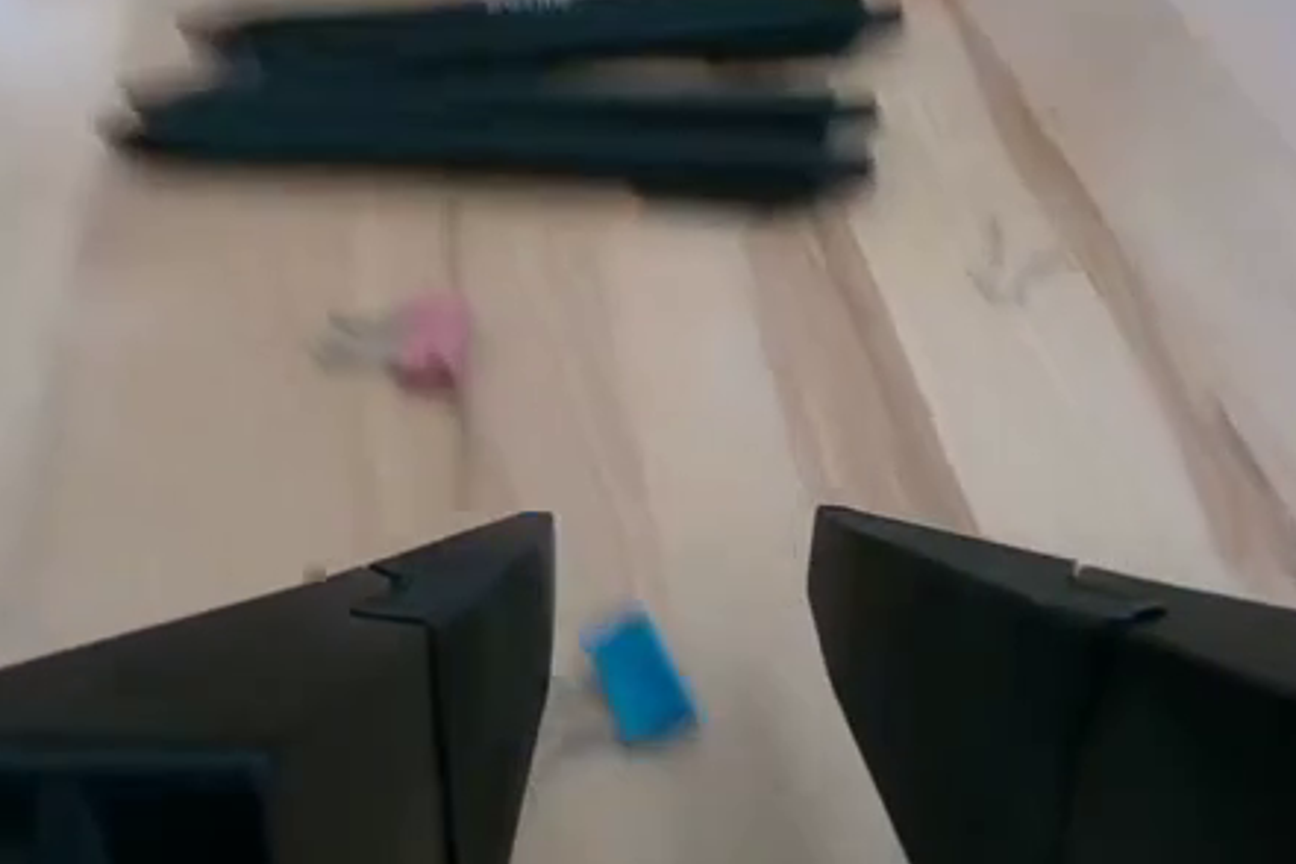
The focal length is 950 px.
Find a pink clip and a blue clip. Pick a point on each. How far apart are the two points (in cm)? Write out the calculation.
Pink clip: pixel (421, 342), depth ≈ 15.7 cm
Blue clip: pixel (636, 677), depth ≈ 12.6 cm
Difference in the image plane ≈ 5.7 cm
Depth difference = 15.7 - 12.6 = 3.1 cm
Distance = sqrt(difference in the image plane^2 + depth difference^2) = sqrt(5.7^2 + 3.1^2) = 6.5 cm
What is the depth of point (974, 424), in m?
0.15
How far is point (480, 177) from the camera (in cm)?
18.2
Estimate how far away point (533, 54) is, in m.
0.20
